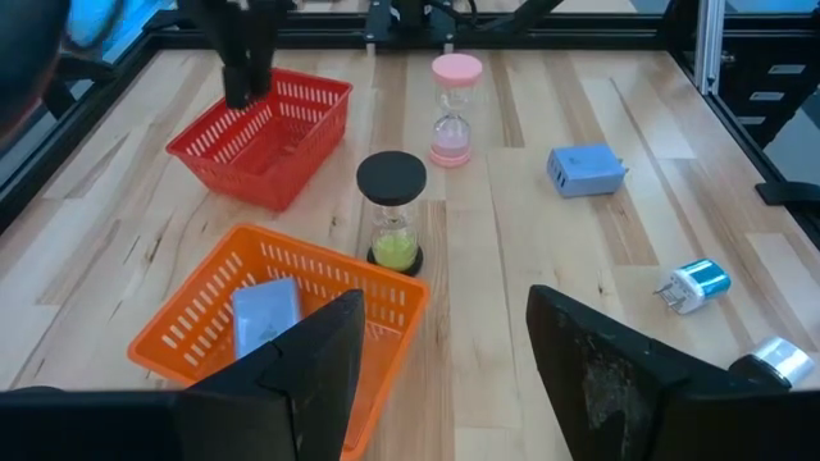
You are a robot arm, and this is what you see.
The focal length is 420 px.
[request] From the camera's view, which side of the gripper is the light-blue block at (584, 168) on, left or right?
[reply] right
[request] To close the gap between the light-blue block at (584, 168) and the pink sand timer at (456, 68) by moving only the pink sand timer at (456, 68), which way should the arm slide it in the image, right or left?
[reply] right
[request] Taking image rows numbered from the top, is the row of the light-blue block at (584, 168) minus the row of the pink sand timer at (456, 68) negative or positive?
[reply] positive
